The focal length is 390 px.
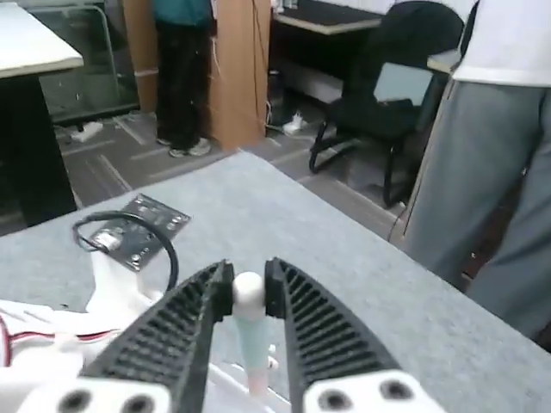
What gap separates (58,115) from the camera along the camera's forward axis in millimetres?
1995

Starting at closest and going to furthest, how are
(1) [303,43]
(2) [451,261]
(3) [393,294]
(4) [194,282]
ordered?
(4) [194,282] < (3) [393,294] < (2) [451,261] < (1) [303,43]

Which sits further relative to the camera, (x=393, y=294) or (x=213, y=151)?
(x=213, y=151)

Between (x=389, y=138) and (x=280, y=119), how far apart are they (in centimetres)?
88.5

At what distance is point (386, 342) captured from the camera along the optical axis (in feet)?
1.522

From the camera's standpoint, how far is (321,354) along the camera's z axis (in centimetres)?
8.7

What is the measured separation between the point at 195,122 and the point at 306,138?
22.81 inches

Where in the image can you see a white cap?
[248,289]

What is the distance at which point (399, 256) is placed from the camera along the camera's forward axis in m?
0.572

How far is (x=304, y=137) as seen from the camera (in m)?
2.072

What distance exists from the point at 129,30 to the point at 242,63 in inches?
25.78

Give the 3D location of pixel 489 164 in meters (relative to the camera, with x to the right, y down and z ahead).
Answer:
(0.382, -0.065, 0.687)

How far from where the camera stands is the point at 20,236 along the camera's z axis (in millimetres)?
568

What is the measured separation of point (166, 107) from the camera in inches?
71.78

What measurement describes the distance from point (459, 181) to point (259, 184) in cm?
37.4

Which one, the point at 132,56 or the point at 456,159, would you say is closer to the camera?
the point at 456,159

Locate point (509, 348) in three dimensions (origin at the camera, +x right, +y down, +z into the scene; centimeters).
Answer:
(28.3, 17.5, 46.5)

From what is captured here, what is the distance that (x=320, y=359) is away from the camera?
0.281 feet
